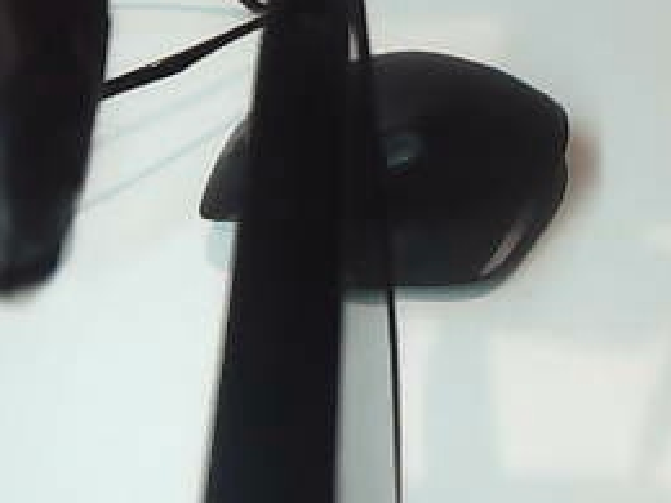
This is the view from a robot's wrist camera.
Looking at the spot at (171, 439) and the spot at (646, 1), what sits nearer the lens is the spot at (171, 439).
From where the picture was taken, the spot at (416, 295) is about 37.9 centimetres away.
The camera is separated from the spot at (587, 55) by 42.7 centimetres.
The distance from the camera to the spot at (587, 372) is 34.5 centimetres.
The spot at (669, 143) and the spot at (587, 55) are 5.3 centimetres apart.
The spot at (669, 143) lies at roughly 39.1 centimetres from the camera.
